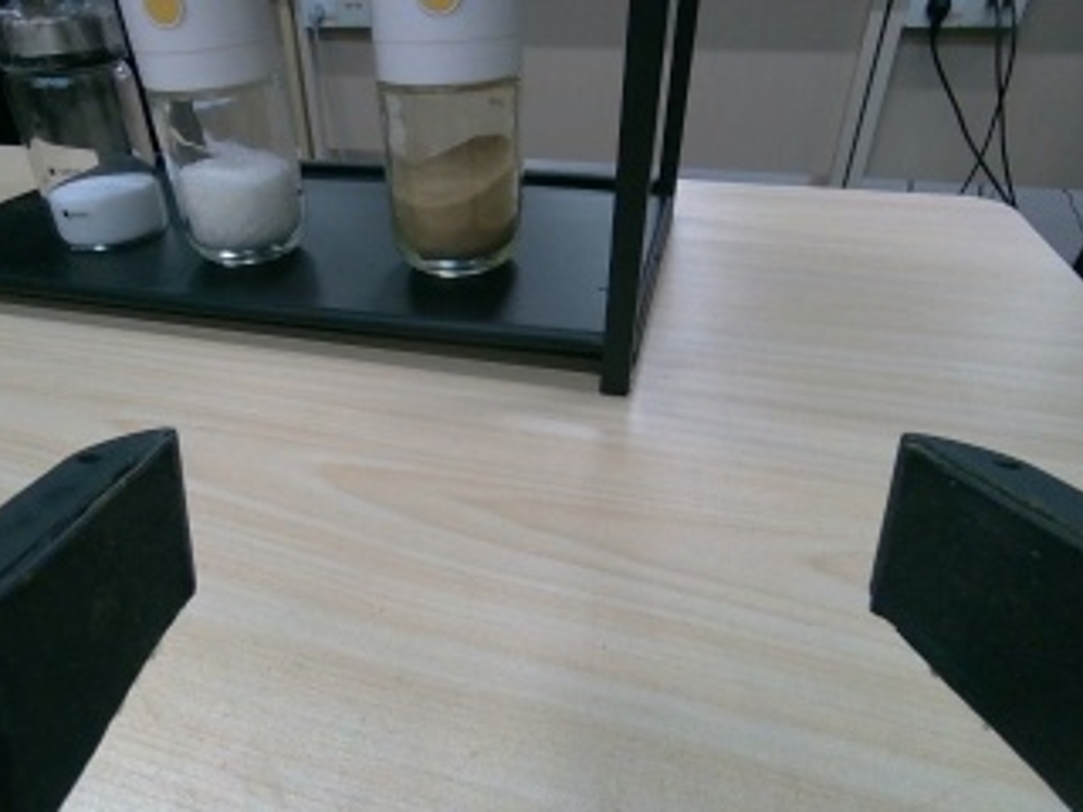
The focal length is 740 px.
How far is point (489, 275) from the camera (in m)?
0.33
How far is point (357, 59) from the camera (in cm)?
163.1
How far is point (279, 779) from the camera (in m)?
0.15
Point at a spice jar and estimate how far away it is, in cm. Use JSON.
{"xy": [204, 42], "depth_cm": 29.1}
